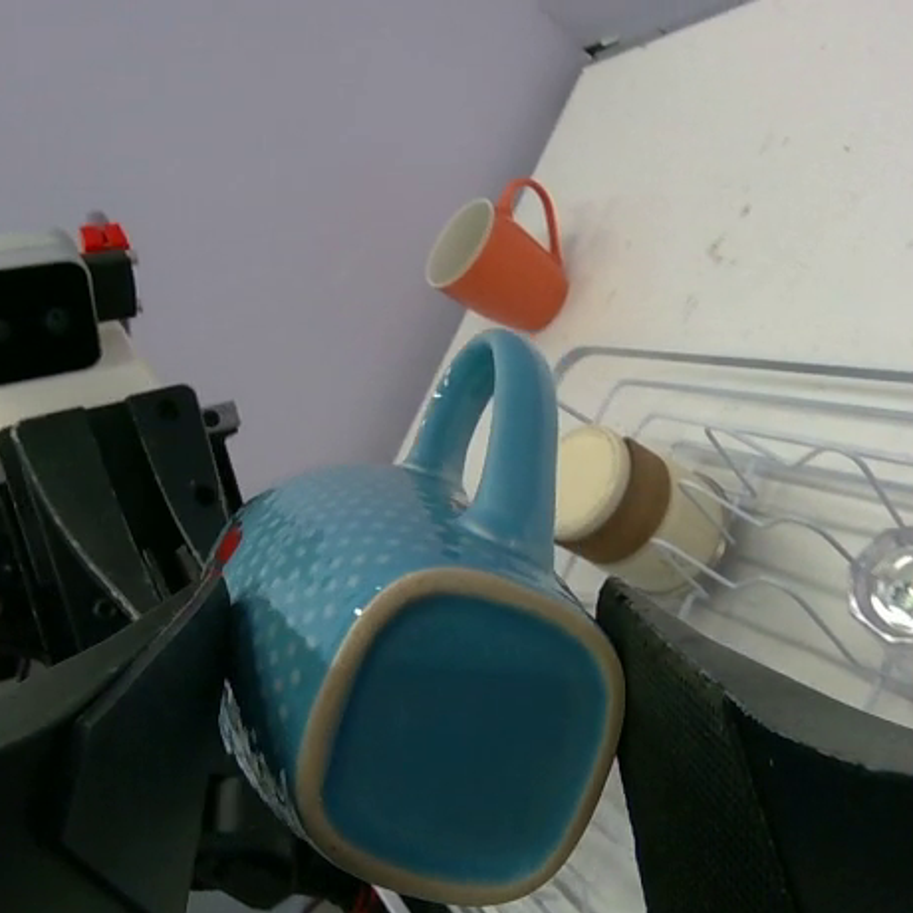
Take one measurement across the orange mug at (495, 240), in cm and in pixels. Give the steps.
True span ≈ 11.0 cm
Opposite edges: (454, 217), (566, 281)
Span in the image = sqrt((566 - 454)^2 + (281 - 217)^2) = 129 px
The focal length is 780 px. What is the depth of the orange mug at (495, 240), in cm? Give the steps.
Distance from the camera = focal length * true span / span in the image = 780 * 11.0 / 129 = 66.5 cm
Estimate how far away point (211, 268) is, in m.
0.71
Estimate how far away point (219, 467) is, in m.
0.26
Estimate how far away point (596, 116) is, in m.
0.75
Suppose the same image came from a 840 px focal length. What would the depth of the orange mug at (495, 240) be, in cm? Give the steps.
Distance from the camera = focal length * true span / span in the image = 840 * 11.0 / 129 = 71.6 cm
